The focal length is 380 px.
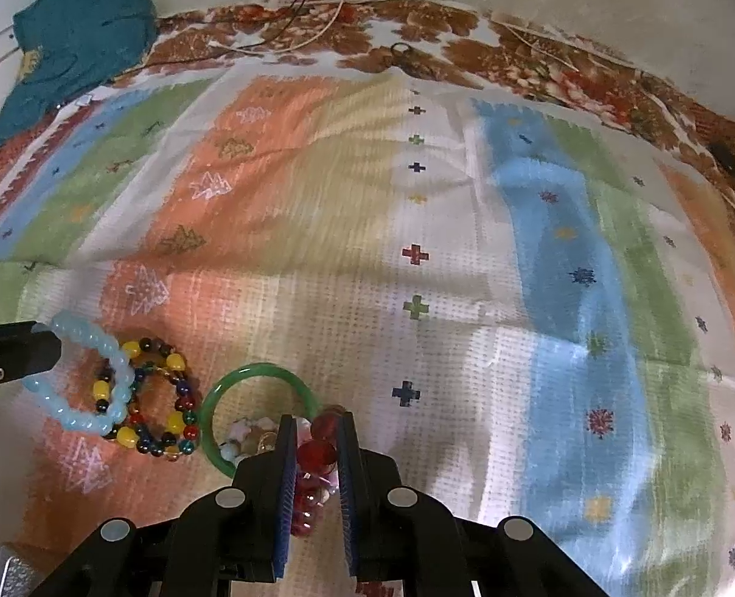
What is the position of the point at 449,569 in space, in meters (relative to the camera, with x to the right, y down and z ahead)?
(0.017, 0.049, 0.055)

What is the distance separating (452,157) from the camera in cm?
36.4

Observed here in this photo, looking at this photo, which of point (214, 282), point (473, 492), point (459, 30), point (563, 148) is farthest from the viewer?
point (459, 30)

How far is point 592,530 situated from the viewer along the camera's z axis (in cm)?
17.0

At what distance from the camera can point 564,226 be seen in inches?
12.51

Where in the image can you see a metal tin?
(13,585)

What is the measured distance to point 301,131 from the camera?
378mm

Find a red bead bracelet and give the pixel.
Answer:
(314, 458)

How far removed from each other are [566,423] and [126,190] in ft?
1.43

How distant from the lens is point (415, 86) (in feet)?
1.53

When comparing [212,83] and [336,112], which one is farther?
[212,83]

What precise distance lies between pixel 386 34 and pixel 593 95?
40.1cm

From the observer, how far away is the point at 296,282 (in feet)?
0.80

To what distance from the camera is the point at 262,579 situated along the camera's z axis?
58 millimetres

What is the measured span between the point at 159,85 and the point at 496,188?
548mm

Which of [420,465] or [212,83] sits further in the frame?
[212,83]

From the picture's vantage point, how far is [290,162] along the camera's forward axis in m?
0.34

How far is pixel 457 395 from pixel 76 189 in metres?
0.44

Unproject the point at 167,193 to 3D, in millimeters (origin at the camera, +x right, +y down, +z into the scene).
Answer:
(-189, -107, 315)
